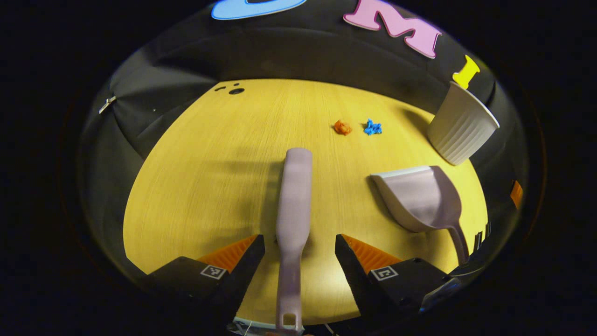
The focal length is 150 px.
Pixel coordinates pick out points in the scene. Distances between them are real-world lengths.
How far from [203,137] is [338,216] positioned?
1.012 ft

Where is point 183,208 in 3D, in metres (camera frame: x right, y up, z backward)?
(-0.178, -0.066, -0.174)

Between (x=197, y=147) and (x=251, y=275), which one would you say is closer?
(x=251, y=275)

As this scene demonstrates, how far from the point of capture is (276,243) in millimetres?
167

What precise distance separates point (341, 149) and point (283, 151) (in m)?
0.110

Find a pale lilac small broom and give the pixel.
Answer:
(293, 205)

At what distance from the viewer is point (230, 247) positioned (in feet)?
0.338

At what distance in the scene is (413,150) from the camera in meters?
0.302

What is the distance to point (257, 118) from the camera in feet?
1.020

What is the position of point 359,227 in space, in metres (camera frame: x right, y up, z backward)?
(0.089, -0.094, -0.189)

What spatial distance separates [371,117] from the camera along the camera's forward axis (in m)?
0.363

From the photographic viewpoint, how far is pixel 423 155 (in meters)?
0.296

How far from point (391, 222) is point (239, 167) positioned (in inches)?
10.57

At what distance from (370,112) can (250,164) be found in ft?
1.237

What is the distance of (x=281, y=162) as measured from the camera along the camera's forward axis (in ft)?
0.803

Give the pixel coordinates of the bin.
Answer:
[461, 124]

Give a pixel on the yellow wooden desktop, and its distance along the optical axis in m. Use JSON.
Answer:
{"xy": [210, 168], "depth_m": 0.223}

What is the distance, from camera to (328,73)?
0.420 m

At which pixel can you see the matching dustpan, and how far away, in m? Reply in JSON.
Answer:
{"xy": [421, 198], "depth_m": 0.212}

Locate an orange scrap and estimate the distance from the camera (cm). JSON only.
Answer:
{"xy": [342, 127], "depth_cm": 28.9}

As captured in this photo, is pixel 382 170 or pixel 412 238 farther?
pixel 382 170
